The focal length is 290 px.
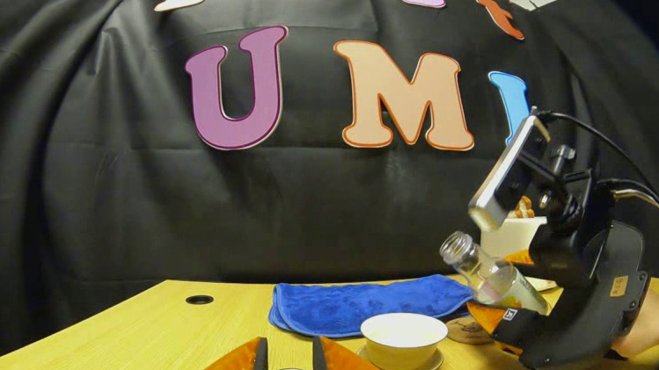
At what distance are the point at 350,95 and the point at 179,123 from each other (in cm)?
42.2

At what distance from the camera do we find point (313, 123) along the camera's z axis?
0.62m

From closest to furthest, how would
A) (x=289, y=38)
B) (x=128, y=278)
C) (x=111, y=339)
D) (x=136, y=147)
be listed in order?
(x=111, y=339) < (x=128, y=278) < (x=136, y=147) < (x=289, y=38)

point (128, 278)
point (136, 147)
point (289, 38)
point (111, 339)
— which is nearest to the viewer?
point (111, 339)

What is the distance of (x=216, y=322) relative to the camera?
34.5 cm

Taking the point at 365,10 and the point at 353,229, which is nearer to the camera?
the point at 353,229

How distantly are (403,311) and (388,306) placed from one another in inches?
1.02

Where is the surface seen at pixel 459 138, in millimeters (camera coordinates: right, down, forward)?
(326, -138, 645)

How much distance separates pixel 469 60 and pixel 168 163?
0.88m

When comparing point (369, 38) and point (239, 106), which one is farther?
point (369, 38)

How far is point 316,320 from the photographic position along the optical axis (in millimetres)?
347

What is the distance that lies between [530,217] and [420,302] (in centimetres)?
32.6

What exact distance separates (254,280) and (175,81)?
24.50 inches

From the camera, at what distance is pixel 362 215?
623mm

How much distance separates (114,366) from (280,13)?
91.5 cm

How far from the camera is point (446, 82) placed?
0.66 metres

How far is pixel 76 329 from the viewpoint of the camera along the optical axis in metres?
0.21

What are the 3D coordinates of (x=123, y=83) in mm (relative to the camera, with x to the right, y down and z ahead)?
(-541, -345, 575)

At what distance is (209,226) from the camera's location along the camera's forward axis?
23.62 inches

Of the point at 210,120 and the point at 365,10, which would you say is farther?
the point at 365,10

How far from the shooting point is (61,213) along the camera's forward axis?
42.5cm

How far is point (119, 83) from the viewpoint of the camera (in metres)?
0.57

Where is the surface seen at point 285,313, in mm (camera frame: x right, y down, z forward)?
(-60, 210, 364)
